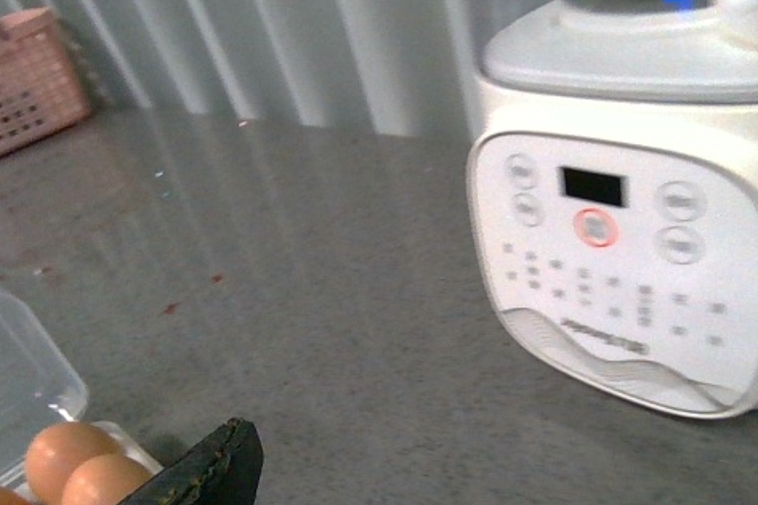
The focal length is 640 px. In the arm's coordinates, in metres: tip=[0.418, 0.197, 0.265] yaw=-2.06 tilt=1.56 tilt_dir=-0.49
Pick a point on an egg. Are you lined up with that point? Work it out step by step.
Egg: pixel (64, 444)
Going straight down, the gripper lands: below the image
Offset right in the image ≈ -0.226 m
Offset up in the image ≈ 0.155 m
Image right, in the arm's axes = (cos(yaw), sin(yaw)) = (cos(-2.06), sin(-2.06)) = (-0.470, -0.883)
Image up, in the arm's axes = (-sin(yaw), cos(yaw)) = (0.883, -0.470)
Move = offset right × image right + offset up × image up = -0.226 × (-0.470, -0.883) + 0.155 × (0.883, -0.470) = (0.243, 0.127) m
Target = tip + move = (0.418, 0.197) + (0.243, 0.127) = (0.661, 0.324) m
Length of the move = √(0.243² + 0.127²) = 0.274 m
Lined up (within 0.02 m)? 0.274 ≥ 0.02, so no
